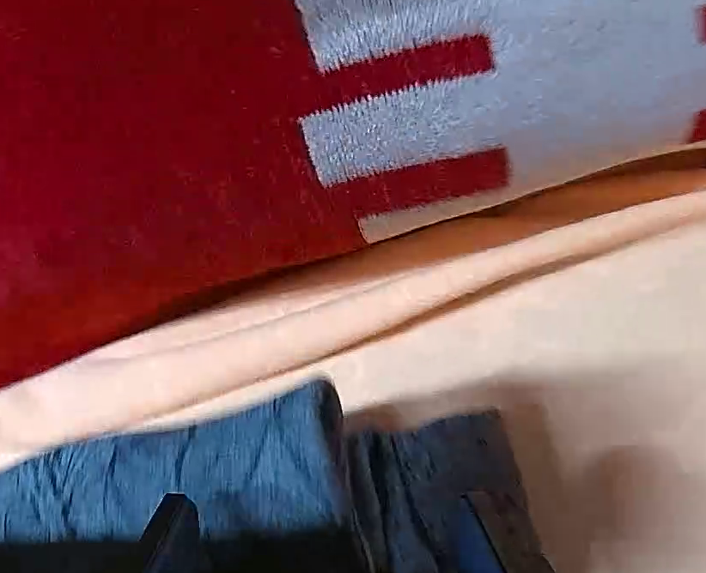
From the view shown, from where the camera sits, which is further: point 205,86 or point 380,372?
point 380,372

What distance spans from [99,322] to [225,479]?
120 mm

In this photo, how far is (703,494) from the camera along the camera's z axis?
14.6 cm

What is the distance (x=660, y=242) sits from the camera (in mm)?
182

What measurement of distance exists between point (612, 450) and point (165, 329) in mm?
200

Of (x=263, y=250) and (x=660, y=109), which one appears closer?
(x=660, y=109)

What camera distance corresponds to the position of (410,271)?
201mm

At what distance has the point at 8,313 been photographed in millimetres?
192

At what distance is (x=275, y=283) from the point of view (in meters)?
0.226

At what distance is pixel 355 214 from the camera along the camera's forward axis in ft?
0.536

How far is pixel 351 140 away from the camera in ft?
0.457

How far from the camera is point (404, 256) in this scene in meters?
0.206

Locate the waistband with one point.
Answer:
[165, 482]

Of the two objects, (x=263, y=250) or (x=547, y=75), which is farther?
(x=263, y=250)

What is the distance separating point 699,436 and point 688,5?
0.458 ft

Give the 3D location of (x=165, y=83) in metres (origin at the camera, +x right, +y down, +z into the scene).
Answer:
(-0.046, -0.053, 0.121)

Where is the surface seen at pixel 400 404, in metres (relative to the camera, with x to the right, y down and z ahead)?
(0.018, 0.044, 0.197)

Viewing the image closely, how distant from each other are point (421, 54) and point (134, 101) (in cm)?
7.2
